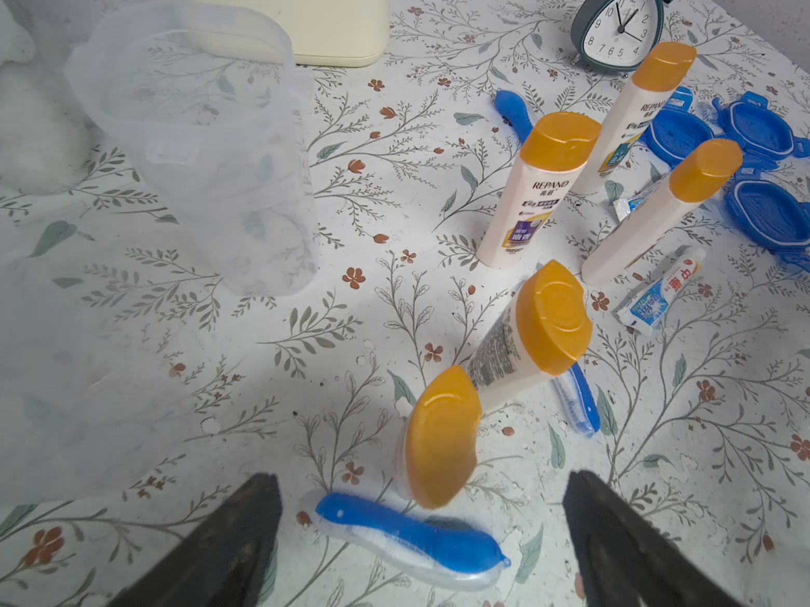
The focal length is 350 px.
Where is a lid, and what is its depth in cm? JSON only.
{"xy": [451, 469], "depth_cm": 12.4}
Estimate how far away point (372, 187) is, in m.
0.292
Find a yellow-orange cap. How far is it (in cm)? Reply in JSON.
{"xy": [552, 320], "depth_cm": 13.2}
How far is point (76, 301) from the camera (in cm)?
22.3
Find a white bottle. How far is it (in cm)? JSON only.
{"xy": [558, 145], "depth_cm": 17.8}
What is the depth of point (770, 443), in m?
0.243
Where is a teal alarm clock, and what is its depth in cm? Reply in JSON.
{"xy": [618, 22], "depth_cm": 37.3}
